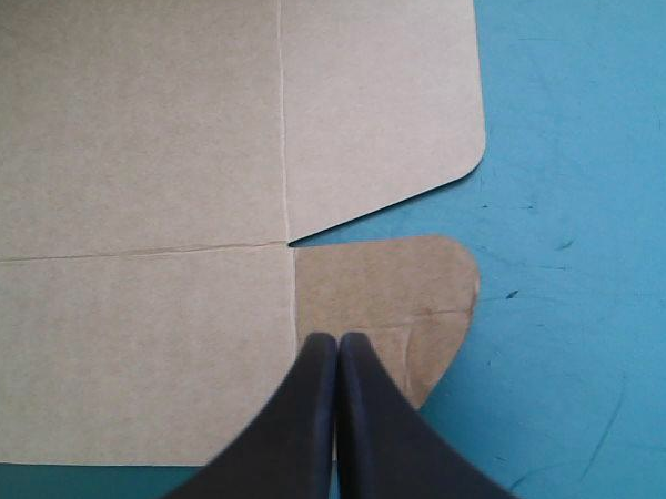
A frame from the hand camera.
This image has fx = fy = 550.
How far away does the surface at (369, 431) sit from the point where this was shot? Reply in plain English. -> In this image, the depth of the surface at (369, 431) is roughly 3.2 inches.
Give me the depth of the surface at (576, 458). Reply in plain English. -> The surface at (576, 458) sits 9.1 inches from the camera.
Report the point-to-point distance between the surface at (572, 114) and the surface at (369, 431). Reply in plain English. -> Measured in 3D, the distance from the surface at (572, 114) to the surface at (369, 431) is 8.9 inches.
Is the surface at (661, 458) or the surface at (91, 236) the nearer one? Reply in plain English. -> Checking the surface at (661, 458) against the surface at (91, 236), the one with less depth is the surface at (661, 458).
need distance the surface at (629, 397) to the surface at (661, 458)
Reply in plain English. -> The distance of the surface at (629, 397) from the surface at (661, 458) is about 1.0 inches.
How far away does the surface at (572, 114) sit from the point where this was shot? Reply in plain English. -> The range from the camera to the surface at (572, 114) is 10.2 inches.
